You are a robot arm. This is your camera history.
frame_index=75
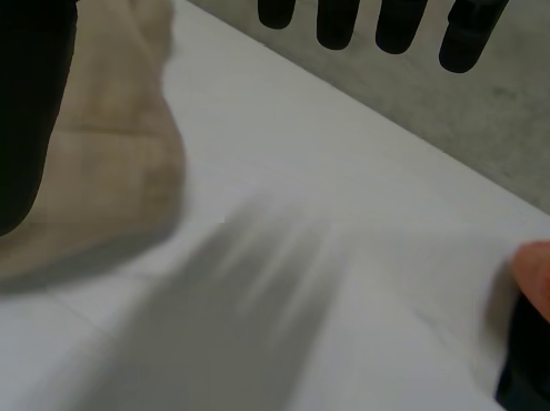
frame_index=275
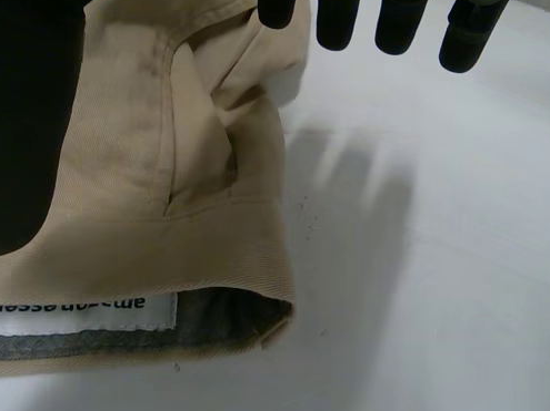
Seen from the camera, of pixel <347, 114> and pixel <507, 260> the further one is pixel <347, 114>.
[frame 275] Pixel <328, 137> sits 23.3 centimeters from the camera.
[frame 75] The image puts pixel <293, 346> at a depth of 26.1 centimeters.
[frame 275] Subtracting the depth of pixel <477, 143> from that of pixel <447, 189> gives -3.8 centimeters.
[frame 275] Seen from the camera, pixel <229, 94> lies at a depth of 22.4 centimeters.
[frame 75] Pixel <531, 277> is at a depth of 34.7 centimeters.
